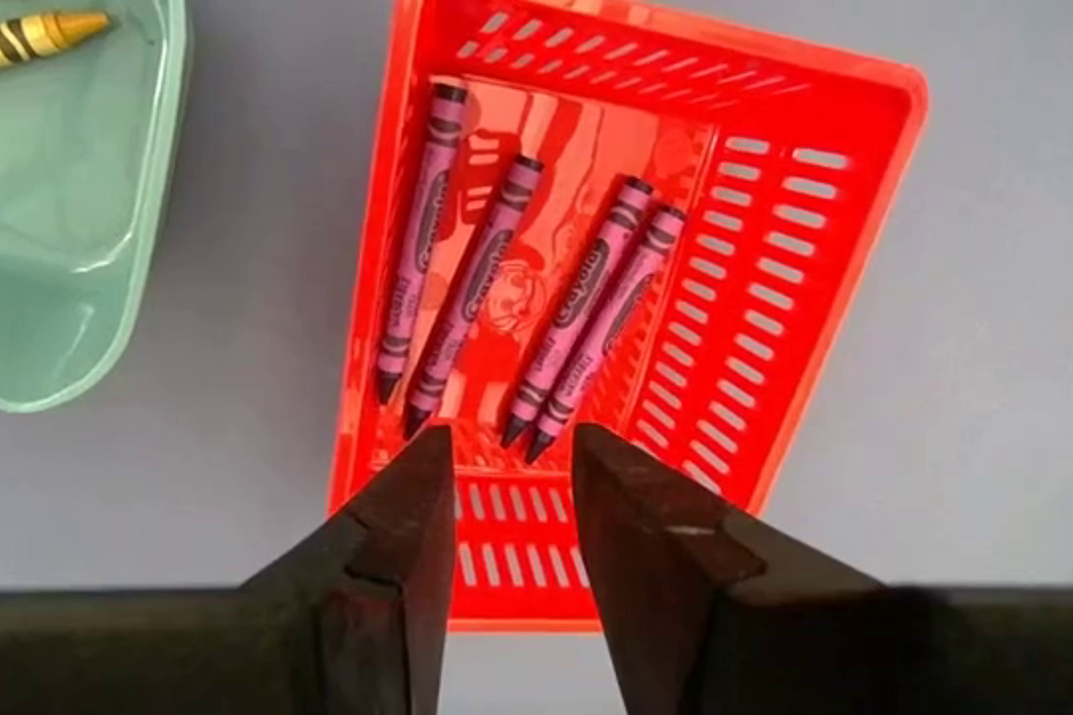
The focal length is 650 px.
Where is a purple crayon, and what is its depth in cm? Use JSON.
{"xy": [448, 96], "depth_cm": 15.9}
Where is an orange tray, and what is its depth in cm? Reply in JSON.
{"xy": [766, 122], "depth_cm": 16.5}
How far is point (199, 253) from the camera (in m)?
0.176
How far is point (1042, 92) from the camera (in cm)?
19.9
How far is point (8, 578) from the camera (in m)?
0.206
